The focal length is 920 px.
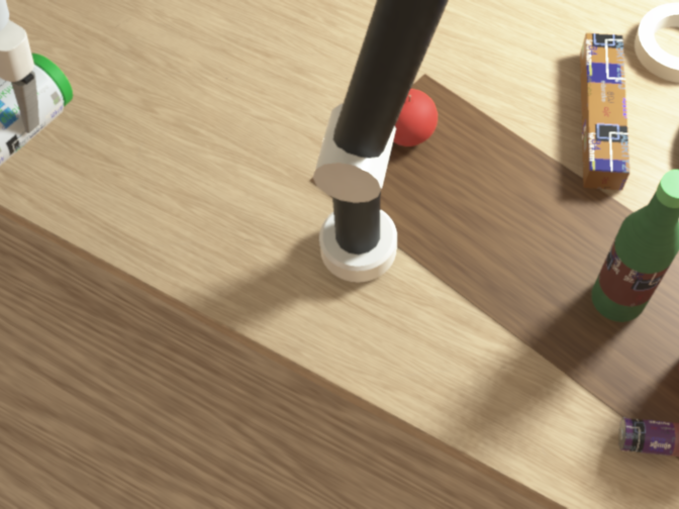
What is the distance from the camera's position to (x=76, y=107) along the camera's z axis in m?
1.174

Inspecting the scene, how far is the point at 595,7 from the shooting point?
1.225m

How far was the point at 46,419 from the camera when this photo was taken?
5.999 feet

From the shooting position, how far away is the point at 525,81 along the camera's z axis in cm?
116.9

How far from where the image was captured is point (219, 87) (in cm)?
118.2

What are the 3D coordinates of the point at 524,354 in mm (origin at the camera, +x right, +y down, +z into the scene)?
(200, 109, 990)

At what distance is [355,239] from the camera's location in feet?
3.238

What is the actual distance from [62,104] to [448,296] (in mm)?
466

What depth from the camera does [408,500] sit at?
172.5 cm

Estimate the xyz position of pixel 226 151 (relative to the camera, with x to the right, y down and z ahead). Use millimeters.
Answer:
(-138, -126, 1133)

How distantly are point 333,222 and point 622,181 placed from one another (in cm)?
34.1

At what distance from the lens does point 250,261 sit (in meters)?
1.058
